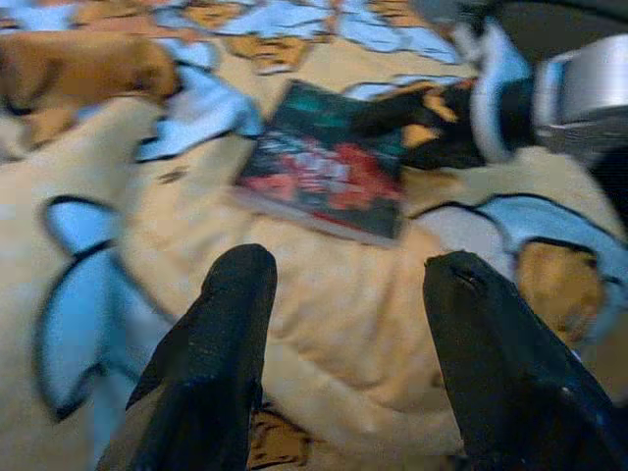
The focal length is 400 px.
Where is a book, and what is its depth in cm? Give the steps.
Pixel: (328, 179)
Endpoints: (259, 139), (400, 184)
Apparent size = sqrt((400 - 259)**2 + (184 - 139)**2) = 148 px
Actual size ~ 12.9 cm
Depth = focal length * actual size / apparent size = 400 * 12.9 / 148 = 34.9 cm
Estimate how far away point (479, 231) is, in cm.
31.9
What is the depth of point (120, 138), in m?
0.297
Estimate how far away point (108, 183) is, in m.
0.267
